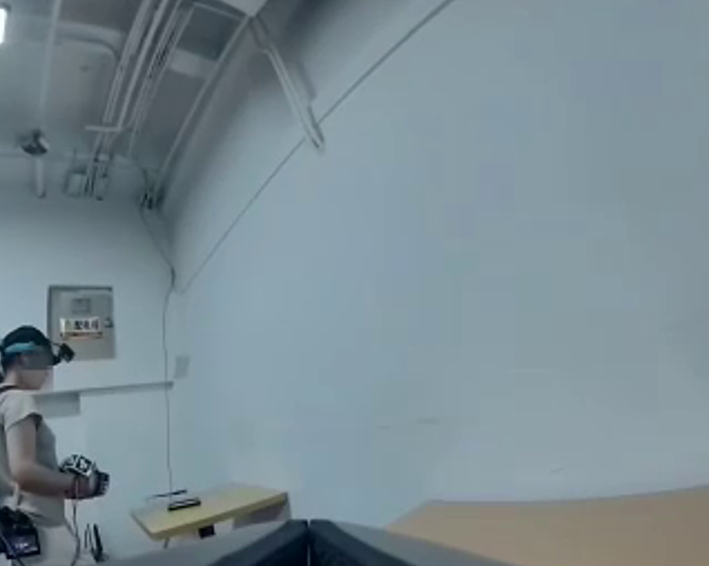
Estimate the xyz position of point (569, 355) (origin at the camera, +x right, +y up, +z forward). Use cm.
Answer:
(48.0, -14.3, 68.3)

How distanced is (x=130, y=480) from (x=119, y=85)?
2.607 metres

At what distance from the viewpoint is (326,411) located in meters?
1.176

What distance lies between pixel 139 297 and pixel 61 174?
3.895 ft

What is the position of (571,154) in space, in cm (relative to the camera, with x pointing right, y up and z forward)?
(50.3, 30.8, 72.5)

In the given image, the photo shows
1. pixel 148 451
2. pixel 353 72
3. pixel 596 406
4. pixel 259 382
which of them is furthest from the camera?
pixel 148 451

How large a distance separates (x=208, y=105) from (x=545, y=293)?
2264 millimetres

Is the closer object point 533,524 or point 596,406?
point 533,524

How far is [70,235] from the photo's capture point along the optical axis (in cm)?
207.8

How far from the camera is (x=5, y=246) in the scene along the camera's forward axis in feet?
5.581

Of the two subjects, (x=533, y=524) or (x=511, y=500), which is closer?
(x=533, y=524)

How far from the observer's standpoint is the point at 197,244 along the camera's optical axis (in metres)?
2.167

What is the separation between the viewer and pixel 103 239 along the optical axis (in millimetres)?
2253

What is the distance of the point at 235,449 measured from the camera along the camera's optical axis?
5.359 feet

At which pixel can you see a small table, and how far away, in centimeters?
[212, 504], 117.8 centimeters

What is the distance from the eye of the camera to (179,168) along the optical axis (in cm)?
240.8

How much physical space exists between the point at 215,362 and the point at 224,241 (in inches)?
28.41

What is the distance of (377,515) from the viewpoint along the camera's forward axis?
0.953 metres
